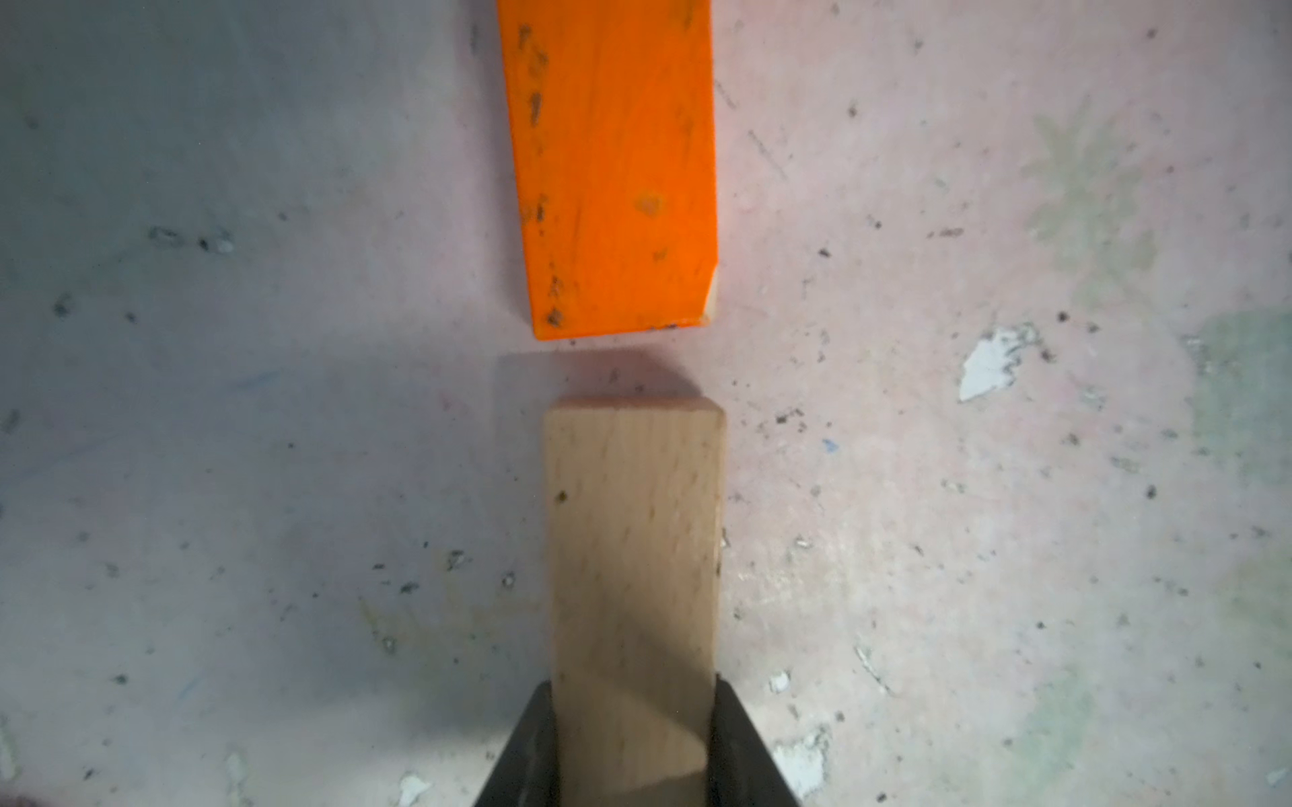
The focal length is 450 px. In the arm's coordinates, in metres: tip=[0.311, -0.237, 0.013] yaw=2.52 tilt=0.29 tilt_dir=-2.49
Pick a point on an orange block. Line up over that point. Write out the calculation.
Orange block: at (607, 65)
Where the gripper would land: (632, 686)
Offset right in the image ≈ -0.004 m
Offset up in the image ≈ 0.100 m
Image right, in the arm's axes = (cos(yaw), sin(yaw)) = (cos(2.52), sin(2.52)) = (-0.813, 0.582)
Image up, in the arm's axes = (-sin(yaw), cos(yaw)) = (-0.582, -0.813)
Move = offset right × image right + offset up × image up = -0.004 × (-0.813, 0.582) + 0.100 × (-0.582, -0.813) = (-0.055, -0.084) m
Goal = tip + move = (0.311, -0.237) + (-0.055, -0.084) = (0.256, -0.321) m
Distance to move = √((-0.055)² + (-0.084)²) = 0.100 m
Lined up to begin with (within 0.02 m)? 0.100 ≥ 0.02, so no
